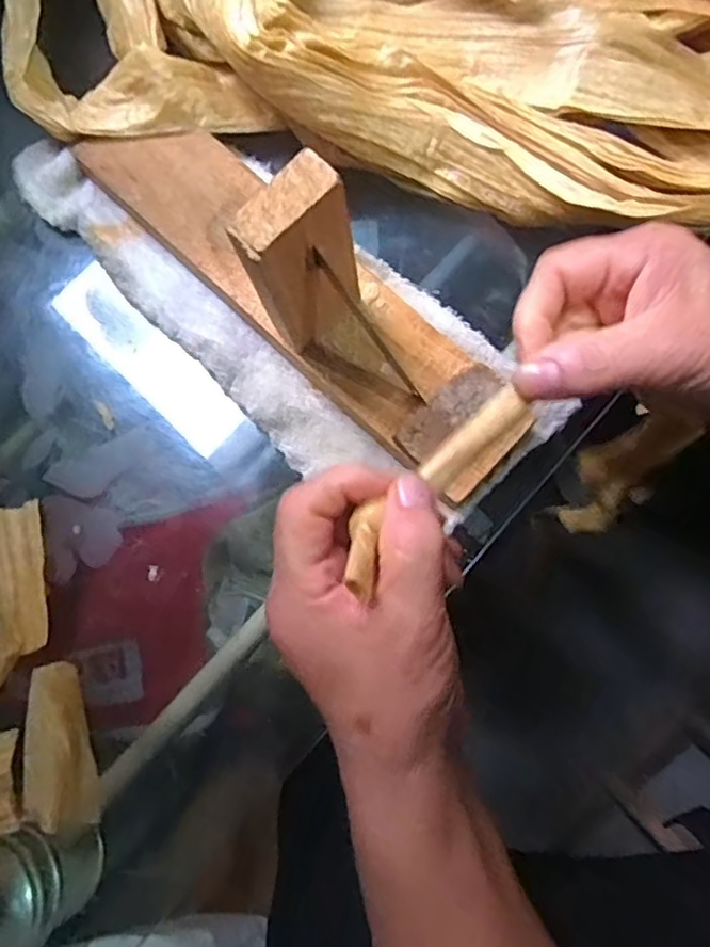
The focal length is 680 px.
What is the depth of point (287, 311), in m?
0.27
